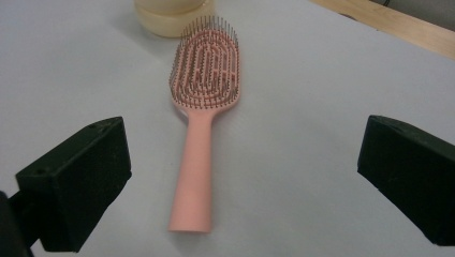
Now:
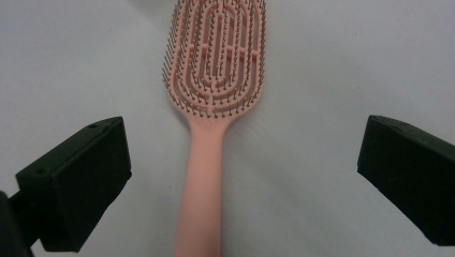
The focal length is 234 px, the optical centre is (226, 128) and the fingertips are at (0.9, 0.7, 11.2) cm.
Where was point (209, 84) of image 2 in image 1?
[202, 91]
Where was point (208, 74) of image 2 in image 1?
[201, 85]
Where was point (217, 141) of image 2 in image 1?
[207, 124]
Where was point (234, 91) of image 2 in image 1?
[219, 94]
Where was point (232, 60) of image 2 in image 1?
[217, 78]
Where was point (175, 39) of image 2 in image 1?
[177, 67]
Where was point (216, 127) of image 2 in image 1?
[206, 114]
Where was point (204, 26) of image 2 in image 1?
[197, 58]
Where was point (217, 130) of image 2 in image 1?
[207, 115]
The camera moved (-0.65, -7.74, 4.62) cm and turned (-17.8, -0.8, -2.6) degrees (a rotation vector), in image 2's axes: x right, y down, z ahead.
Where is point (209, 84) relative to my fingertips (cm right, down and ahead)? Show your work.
Match in image 1: (202, 91)
Lens distortion: small
Without the rotation = (202, 91) rotated by (17.8, 0.8, 2.6) degrees = (207, 9)
Parallax in y = 9 - 84 = -75 px
Pixels from centre = 9 - 128 = -119 px
Depth = (focal length * move down - pixels from centre * move ahead) / parallax = (234 * (-7.74) - (-119) * 4.62) / (-75) = (-1811.16 - (-549.78)) / (-75) = -1261.38 / (-75) = 16.8 cm
Right of the camera = (x - centre x) * depth / focal length = (209 - 226) * 16.8 / 234 = -1.2 cm
Down from the camera = (y - centre y) * depth / focal length = (84 - 128) * 16.8 / 234 = -3.2 cm
From the fingertips = (right, down, depth) - fingertips = (-1.2, -3.2, 16.8) - (0.9, 0.7, 11.2) = (-2.1, -3.9, 5.6) cm
Would the fingertips close on that exact spot? no
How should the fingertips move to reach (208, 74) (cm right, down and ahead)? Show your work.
Match in image 1: (201, 85)
Lens distortion: small
Without the rotation = (201, 85) rotated by (17.8, 0.8, 2.6) degrees = (206, 1)
Parallax in y = 1 - 74 = -73 px
Pixels from centre = 1 - 128 = -127 px
Depth = (focal length * move down - pixels from centre * move ahead) / parallax = (234 * (-7.74) - (-127) * 4.62) / (-73) = (-1811.16 - (-586.74)) / (-73) = -1224.42 / (-73) = 16.8 cm
Right of the camera = (x - centre x) * depth / focal length = (208 - 226) * 16.8 / 234 = -1.3 cm
Down from the camera = (y - centre y) * depth / focal length = (74 - 128) * 16.8 / 234 = -3.9 cm
From the fingertips = (right, down, depth) - fingertips = (-1.3, -3.9, 16.8) - (0.9, 0.7, 11.2) = (-2.2, -4.6, 5.6) cm
Would the fingertips close on that exact spot? no
